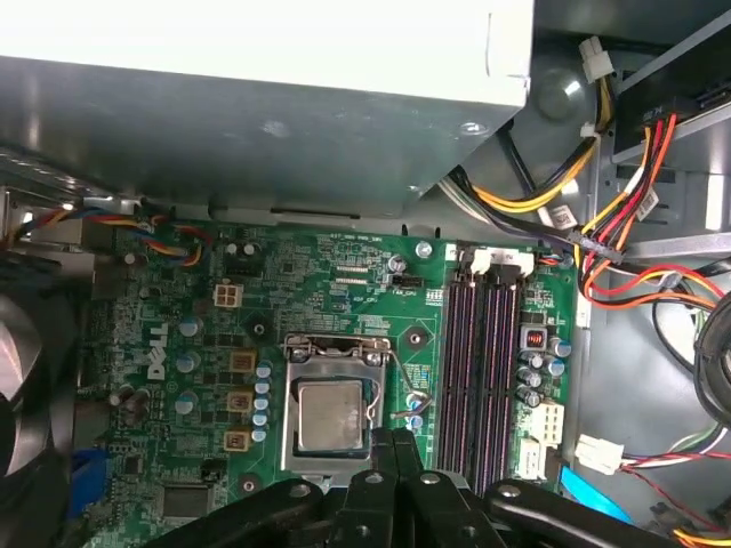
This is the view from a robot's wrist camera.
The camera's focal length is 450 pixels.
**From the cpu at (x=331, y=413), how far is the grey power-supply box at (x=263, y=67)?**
0.169 m

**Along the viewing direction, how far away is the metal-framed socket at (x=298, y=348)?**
0.213 m

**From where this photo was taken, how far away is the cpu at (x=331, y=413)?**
0.213 m

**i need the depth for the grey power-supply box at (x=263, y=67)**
0.076 m

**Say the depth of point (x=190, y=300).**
0.213 m

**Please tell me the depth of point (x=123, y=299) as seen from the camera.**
0.210 m

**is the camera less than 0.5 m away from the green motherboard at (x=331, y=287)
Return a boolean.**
True

